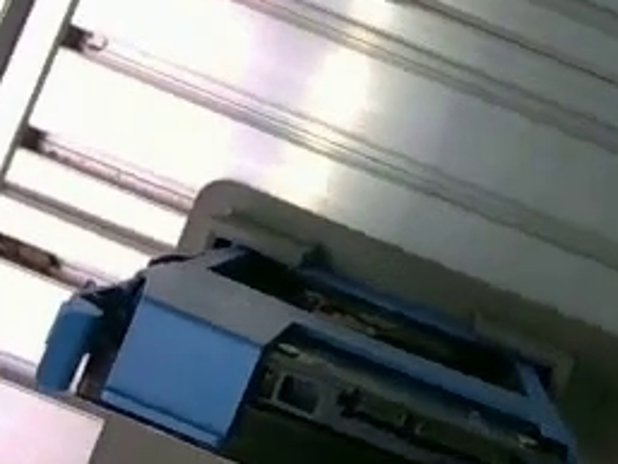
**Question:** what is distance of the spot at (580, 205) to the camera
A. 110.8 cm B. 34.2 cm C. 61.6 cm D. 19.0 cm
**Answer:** B. 34.2 cm

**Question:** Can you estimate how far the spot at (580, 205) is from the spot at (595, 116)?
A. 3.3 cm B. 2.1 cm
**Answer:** A. 3.3 cm

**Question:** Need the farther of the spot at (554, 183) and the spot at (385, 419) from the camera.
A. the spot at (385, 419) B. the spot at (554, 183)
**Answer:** B. the spot at (554, 183)

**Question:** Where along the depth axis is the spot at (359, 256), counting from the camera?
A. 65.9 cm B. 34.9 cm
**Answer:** B. 34.9 cm

